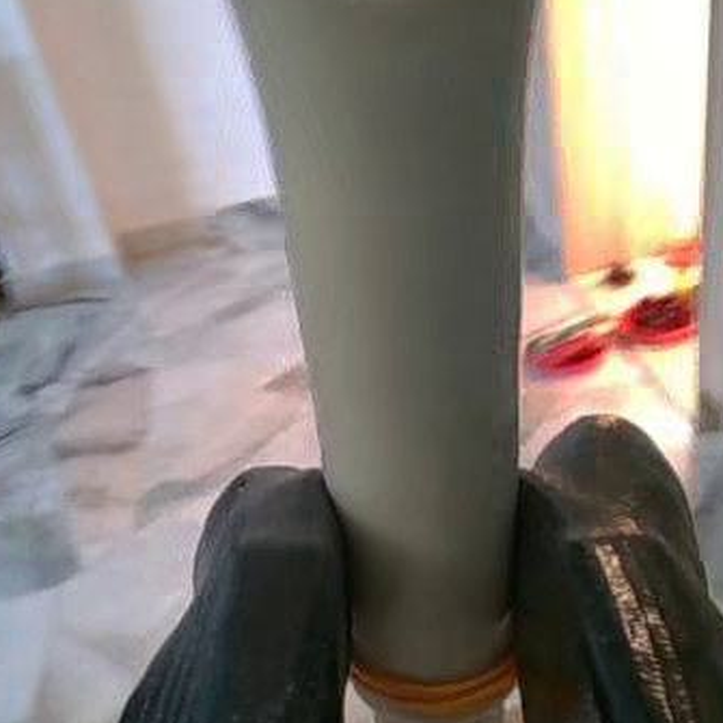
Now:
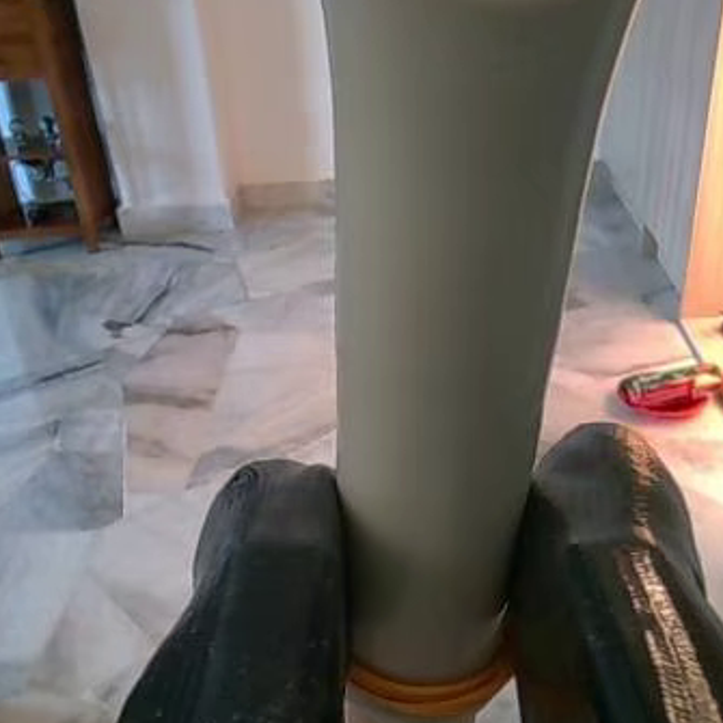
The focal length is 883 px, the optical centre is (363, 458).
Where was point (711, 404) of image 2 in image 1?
[611, 350]
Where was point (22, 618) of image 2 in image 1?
[3, 683]
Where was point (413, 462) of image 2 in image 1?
moved
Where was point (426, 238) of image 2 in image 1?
moved
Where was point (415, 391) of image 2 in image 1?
moved
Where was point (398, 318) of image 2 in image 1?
moved
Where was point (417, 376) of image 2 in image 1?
moved
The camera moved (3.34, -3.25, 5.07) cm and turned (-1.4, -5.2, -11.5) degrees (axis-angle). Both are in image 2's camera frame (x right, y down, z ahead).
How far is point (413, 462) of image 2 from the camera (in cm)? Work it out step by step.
Same point in image 1: it moved, so can't triangulate
Estimated depth ≈ 8.2 cm
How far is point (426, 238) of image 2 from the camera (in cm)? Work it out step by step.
Same point in image 1: it moved, so can't triangulate
Estimated depth ≈ 6.9 cm
